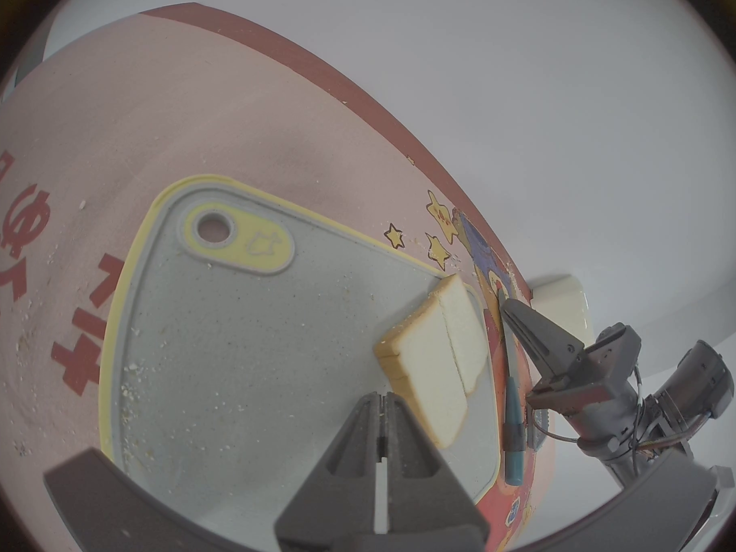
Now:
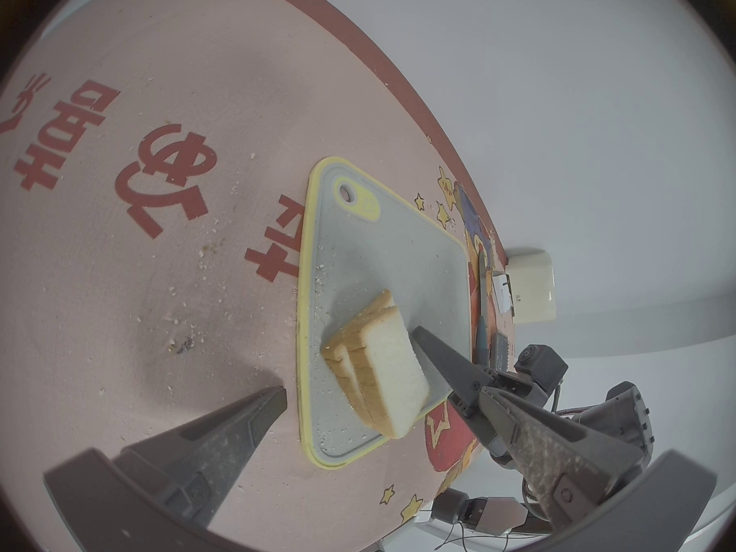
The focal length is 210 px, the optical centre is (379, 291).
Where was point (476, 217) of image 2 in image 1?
[487, 249]
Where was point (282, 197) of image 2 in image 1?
[105, 258]
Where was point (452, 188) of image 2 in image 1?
[450, 217]
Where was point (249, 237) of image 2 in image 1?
[56, 325]
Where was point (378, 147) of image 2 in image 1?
[314, 164]
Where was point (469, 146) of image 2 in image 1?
[464, 168]
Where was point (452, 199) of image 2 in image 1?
[451, 230]
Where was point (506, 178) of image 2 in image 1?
[514, 198]
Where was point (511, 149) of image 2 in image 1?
[514, 161]
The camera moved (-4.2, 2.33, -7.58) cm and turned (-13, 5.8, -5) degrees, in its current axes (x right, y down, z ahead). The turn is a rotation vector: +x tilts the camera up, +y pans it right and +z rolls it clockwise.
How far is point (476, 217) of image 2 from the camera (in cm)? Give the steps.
In image 1: (487, 249)
Lens distortion: too large to triangulate
Depth ~ 40.3 cm
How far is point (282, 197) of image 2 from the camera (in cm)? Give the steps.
In image 1: (105, 258)
Lens distortion: too large to triangulate
Depth ~ 9.8 cm
